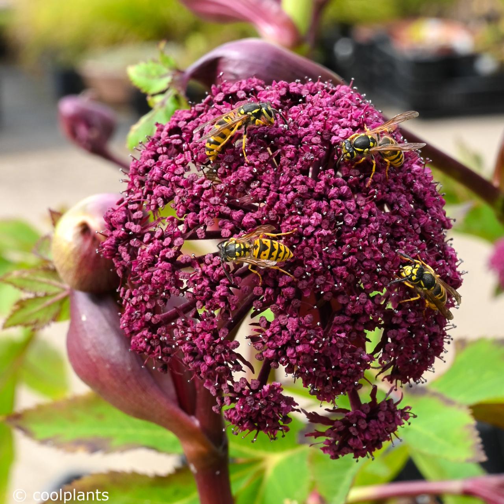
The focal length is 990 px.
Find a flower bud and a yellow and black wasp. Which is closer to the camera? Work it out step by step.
Flower bud: at (255, 64), depth: about 22.1 cm
Yellow and black wasp: at (236, 122), depth: about 18.9 cm
Comparison: 18.9 < 22.1
Answer: yellow and black wasp
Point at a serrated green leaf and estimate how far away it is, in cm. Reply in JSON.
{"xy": [91, 426], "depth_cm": 26.0}
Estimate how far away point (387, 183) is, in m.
0.194
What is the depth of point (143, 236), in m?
0.194
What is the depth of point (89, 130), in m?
0.325
